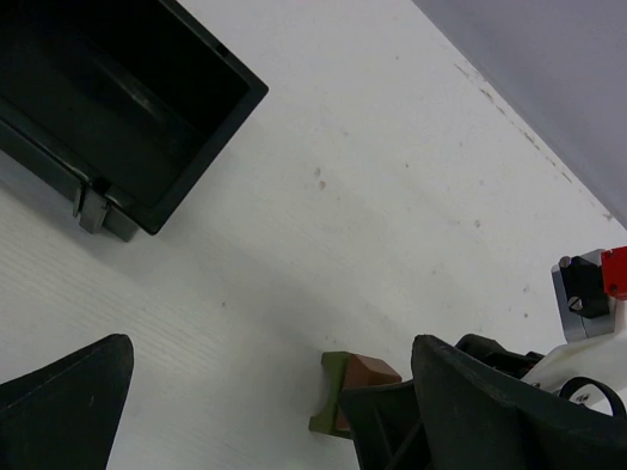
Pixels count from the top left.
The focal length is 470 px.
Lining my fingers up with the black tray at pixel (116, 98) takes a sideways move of 11 cm left.
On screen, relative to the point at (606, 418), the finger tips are higher.
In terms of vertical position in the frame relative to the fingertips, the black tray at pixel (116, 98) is further up.
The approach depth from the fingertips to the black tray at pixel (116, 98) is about 23 cm.
